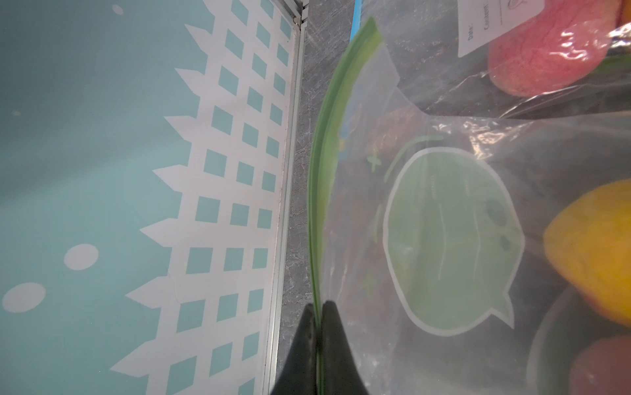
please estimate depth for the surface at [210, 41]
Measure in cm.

The camera is 30.7 cm from the surface at [210, 41].

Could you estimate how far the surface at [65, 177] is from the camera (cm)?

Looks like 18.8 cm.

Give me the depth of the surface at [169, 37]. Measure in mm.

Estimated at 263 mm.

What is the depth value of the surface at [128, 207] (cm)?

Maybe 22.1 cm.

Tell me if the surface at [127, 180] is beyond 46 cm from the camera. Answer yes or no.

no

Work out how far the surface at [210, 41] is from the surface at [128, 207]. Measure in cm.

Around 23.1 cm, point to point.

